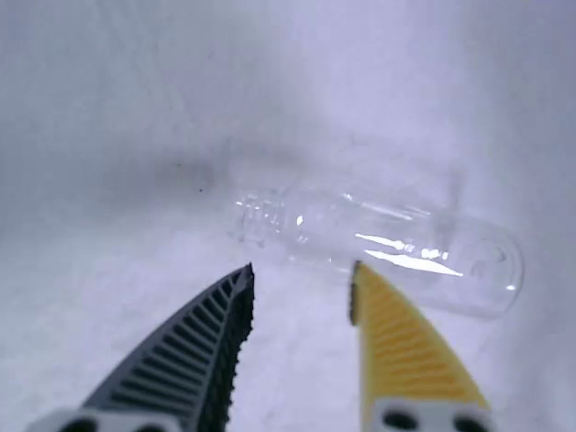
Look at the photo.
From the viewpoint of this photo, the surface at (561, 394) is 0.219 m away.
Looking through the camera, the surface at (191, 43) is about 0.155 m away.
Measured point to point, the surface at (38, 325) and the surface at (432, 57) are 0.192 m apart.
